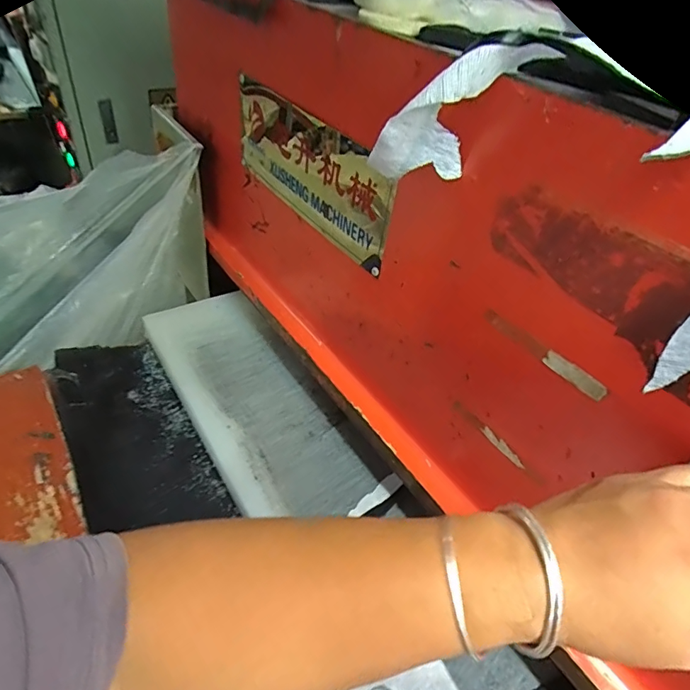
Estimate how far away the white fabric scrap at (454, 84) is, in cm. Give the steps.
Edge pixels: (370, 164), (563, 55)
True span ≈ 13.1 cm
Span in pixels = √((563 − 370)² + (164 − 55)²) = 222 px
Focal length ≈ 480 px
Depth = focal length × true span / span in pixels = 480 × 13.1 / 222 = 28.3 cm
